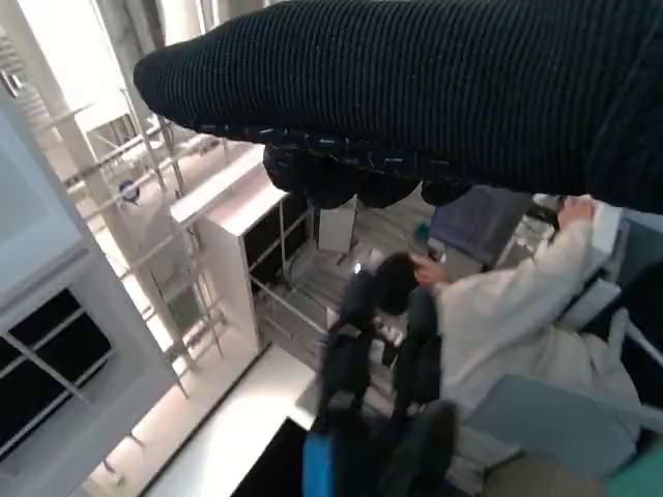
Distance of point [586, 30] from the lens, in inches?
2.1 inches
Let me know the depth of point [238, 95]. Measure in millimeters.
76 millimeters
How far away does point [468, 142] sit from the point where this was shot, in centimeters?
6.4 centimeters
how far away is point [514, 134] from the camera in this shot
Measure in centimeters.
6.1 centimeters
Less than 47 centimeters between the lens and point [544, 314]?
Nope
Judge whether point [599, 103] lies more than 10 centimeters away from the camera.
Nope
